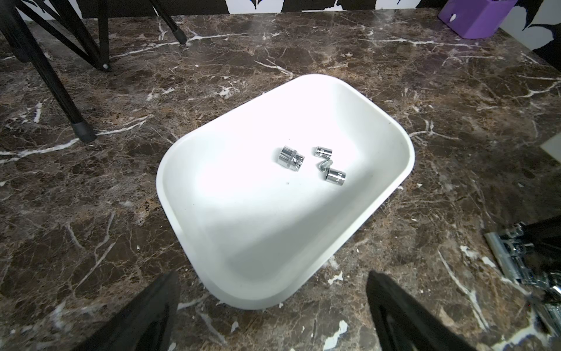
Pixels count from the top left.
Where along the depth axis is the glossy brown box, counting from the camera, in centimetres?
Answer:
Not in the image
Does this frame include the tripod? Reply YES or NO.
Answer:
YES
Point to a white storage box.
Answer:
column 242, row 218
